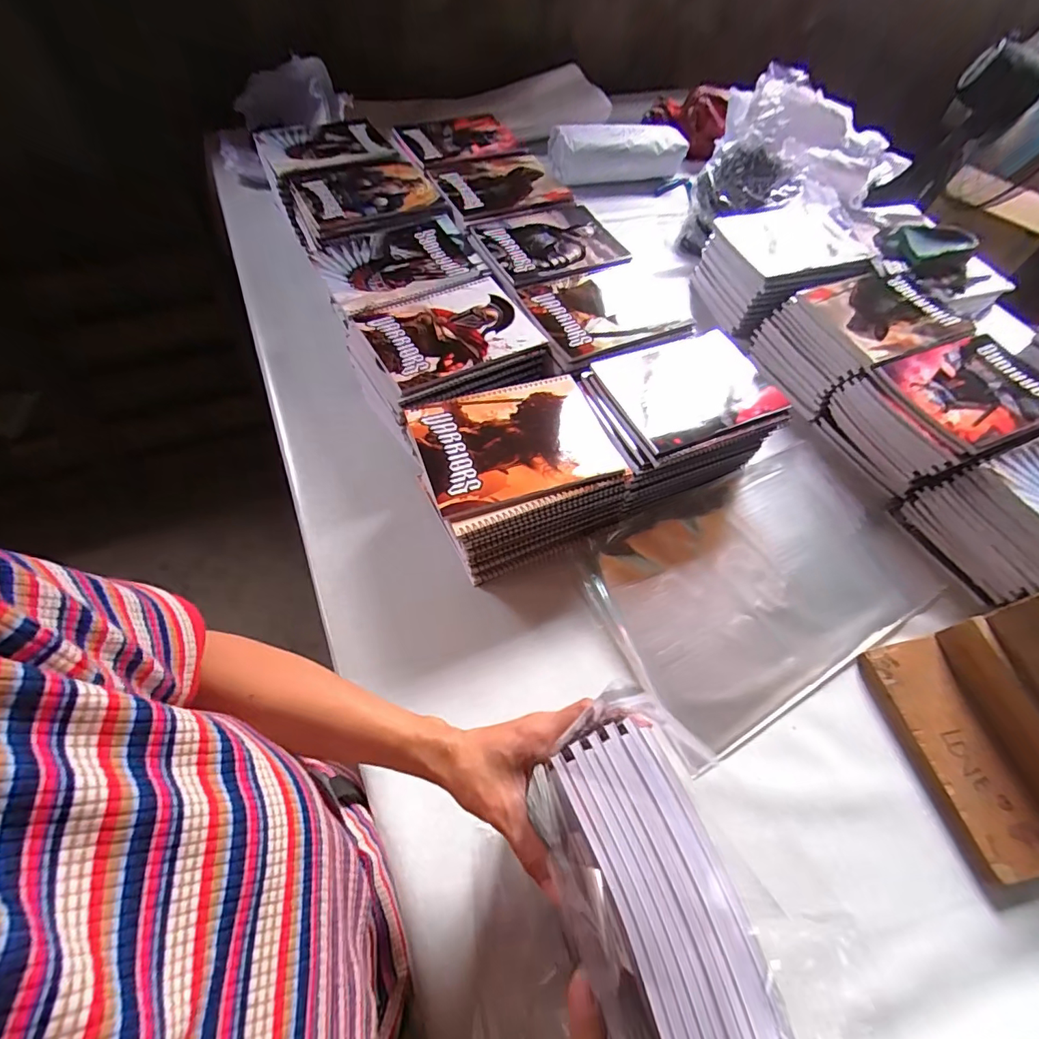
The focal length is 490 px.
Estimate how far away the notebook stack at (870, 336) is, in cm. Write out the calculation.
Opposite edges: (750, 352), (973, 324)
Actual span ≈ 33.1 cm
Span in the image = √((973 - 750)² + (352 - 324)²) = 225 px
Distance from the camera = focal length · actual span / span in the image = 490 · 33.1 / 225 = 72.1 cm
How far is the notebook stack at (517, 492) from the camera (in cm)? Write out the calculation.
Opposite edges: (433, 503), (604, 426)
Actual span ≈ 21.6 cm
Span in the image = √((604 - 433)² + (503 - 426)²) = 188 px
Distance from the camera = focal length · actual span / span in the image = 490 · 21.6 / 188 = 56.3 cm
